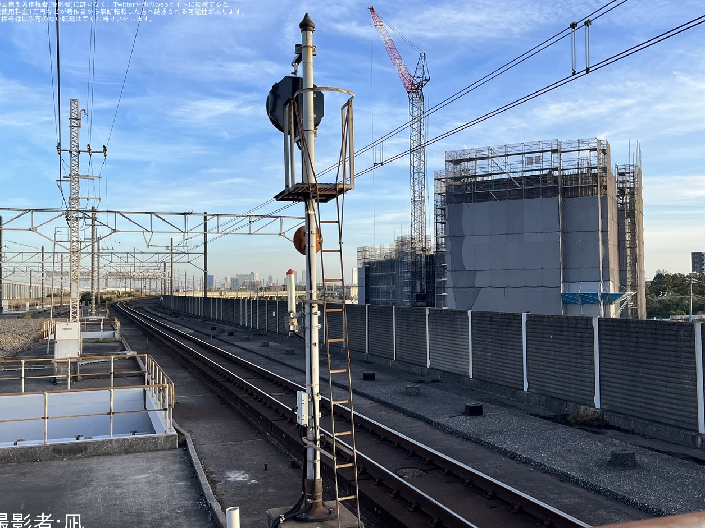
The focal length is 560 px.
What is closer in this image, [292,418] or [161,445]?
[161,445]

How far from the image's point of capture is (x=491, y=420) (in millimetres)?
13432

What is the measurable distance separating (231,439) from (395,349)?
1083 centimetres

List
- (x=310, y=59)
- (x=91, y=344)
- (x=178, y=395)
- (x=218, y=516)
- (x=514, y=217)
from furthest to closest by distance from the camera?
(x=514, y=217)
(x=91, y=344)
(x=178, y=395)
(x=218, y=516)
(x=310, y=59)

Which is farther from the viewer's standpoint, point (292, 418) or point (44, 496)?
point (292, 418)

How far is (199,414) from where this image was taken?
16.0 m

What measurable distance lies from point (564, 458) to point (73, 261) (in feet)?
97.3

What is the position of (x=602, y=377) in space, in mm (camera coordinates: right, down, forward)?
(5952, 2702, 13392)

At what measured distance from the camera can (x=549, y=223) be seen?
46.4m

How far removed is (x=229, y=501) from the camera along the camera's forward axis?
357 inches

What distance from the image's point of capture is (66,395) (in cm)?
1678

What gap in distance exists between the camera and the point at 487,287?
48.5 meters

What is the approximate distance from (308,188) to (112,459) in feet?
24.5

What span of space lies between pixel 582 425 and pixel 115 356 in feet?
38.7

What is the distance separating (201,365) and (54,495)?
16843mm

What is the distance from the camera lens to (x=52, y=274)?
71467 millimetres

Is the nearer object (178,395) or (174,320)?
(178,395)

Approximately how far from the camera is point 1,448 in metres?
10.4

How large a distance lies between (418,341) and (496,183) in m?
32.7

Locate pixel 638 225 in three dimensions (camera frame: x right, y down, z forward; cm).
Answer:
(2823, -382, 5541)

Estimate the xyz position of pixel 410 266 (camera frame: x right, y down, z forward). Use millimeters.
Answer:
(7987, 382, 76833)

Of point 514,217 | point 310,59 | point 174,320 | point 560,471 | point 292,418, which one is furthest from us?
point 174,320

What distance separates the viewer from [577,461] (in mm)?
10098
